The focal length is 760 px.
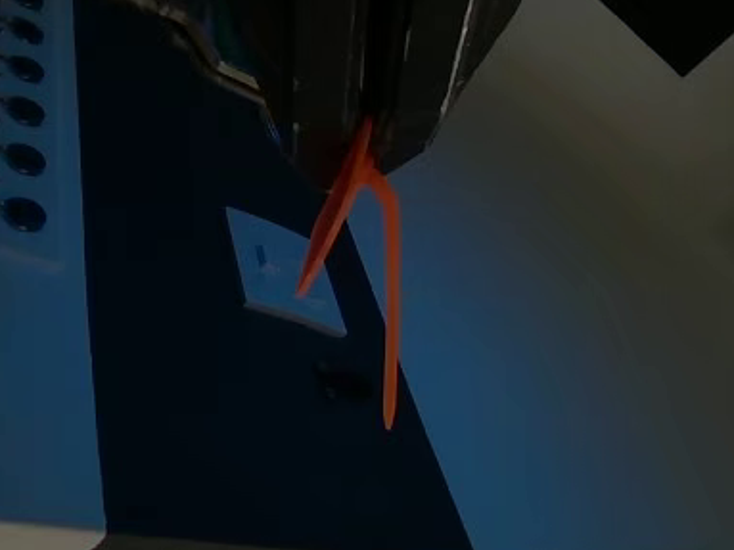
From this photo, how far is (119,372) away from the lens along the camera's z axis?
0.378 metres

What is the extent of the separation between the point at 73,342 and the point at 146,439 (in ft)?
0.199

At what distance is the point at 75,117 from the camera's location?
0.469 metres

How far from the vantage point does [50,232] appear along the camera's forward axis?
39.7cm

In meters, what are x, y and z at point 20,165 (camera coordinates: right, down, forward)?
(-0.193, -0.061, 0.408)

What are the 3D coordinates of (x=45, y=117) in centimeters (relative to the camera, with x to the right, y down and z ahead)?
(-19.7, -9.6, 45.1)

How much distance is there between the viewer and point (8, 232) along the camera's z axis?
1.234ft

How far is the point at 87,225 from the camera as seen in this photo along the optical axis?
42.1 cm

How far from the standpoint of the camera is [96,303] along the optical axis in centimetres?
39.2

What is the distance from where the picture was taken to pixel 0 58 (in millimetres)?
456

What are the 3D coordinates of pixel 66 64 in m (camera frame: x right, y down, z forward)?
(-0.200, -0.141, 0.492)

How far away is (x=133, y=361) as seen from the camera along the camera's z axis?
38.8cm

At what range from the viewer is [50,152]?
43.5 cm
